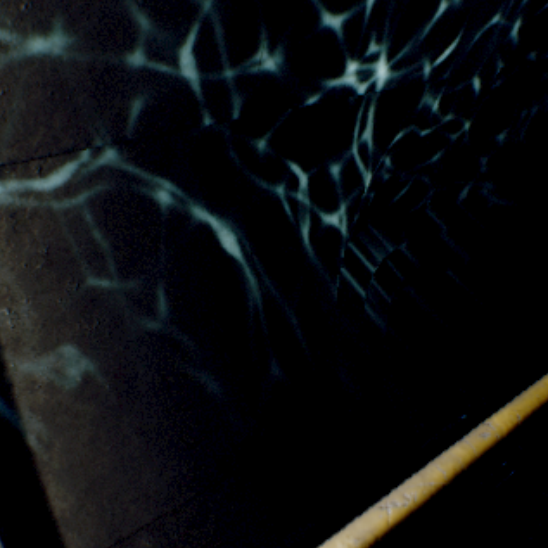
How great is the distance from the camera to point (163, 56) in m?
3.08

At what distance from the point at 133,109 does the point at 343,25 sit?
1.50 metres

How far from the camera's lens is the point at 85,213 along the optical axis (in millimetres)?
3470

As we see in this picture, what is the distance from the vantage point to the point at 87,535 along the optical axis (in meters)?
3.35

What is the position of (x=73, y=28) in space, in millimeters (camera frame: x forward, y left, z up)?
(2699, 922, 1117)

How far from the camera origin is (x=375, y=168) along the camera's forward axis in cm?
500

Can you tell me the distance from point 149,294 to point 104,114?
1249 mm

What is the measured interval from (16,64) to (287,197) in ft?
7.24

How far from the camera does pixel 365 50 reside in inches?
158

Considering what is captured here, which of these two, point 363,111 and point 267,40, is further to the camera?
point 363,111

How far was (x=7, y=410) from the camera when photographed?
3343 millimetres

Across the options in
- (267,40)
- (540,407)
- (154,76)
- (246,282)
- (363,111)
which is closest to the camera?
(540,407)

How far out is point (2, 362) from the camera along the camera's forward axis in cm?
334

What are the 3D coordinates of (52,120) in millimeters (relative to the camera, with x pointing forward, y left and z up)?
(2942, 1124, 767)

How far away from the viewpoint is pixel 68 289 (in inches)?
139

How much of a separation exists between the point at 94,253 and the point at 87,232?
0.14 meters

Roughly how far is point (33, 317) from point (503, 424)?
3.17 m

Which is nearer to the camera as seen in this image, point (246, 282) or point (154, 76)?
point (154, 76)

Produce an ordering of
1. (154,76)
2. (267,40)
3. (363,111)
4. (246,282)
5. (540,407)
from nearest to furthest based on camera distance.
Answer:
1. (540,407)
2. (154,76)
3. (267,40)
4. (246,282)
5. (363,111)

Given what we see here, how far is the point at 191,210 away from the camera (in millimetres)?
3917

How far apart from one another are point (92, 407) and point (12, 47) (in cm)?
213

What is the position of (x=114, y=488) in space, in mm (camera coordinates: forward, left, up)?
(3523, 1031, -1407)

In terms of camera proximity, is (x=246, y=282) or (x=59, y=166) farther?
(x=246, y=282)
